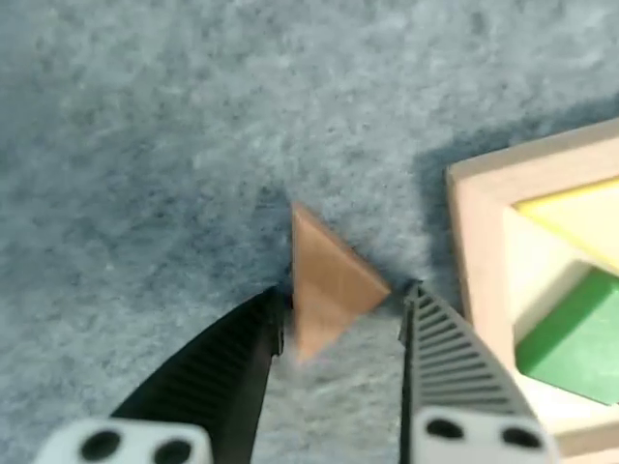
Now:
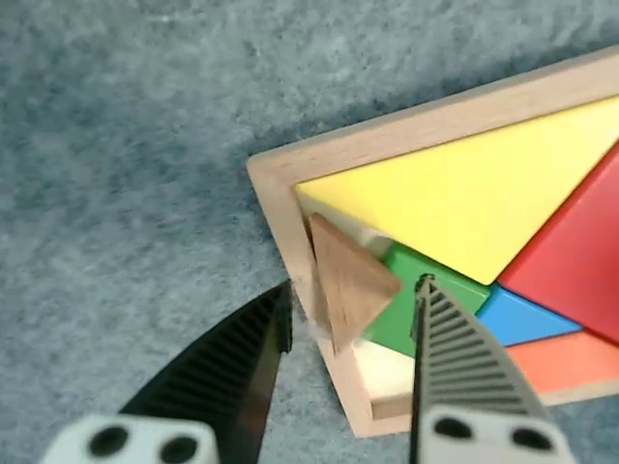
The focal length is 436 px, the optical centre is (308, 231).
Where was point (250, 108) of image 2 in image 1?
[457, 103]
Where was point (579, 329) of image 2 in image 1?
out of view
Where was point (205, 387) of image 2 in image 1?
on the gripper
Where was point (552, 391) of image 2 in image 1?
out of view
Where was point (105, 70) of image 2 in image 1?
[273, 48]
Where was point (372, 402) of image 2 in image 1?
hidden
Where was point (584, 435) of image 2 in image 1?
out of view
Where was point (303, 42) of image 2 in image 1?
[549, 16]
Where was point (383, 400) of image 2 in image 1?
hidden
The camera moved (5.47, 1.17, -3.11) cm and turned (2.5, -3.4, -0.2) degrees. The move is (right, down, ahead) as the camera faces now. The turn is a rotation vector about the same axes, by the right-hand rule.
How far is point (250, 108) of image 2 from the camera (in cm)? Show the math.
Match in image 1: (457, 103)
Lens distortion: small
With the camera's turn undone = (457, 103) rotated by (-2.5, 3.4, 0.2) degrees = (485, 121)
Parallax in x = 485 - 250 = 235 px
Pixels from centre = 485 - 308 = 177 px
Depth = (focal length * move right - pixels from centre * move ahead) / parallax = (436 * 5.47 - 177 * (-3.11)) / 235 = (2384.92 - (-550.47)) / 235 = 2935.39 / 235 = 12.5 cm
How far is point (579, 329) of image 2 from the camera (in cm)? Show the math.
Match in image 1: out of view, so can't triangulate
Depth by eye: about 14.2 cm
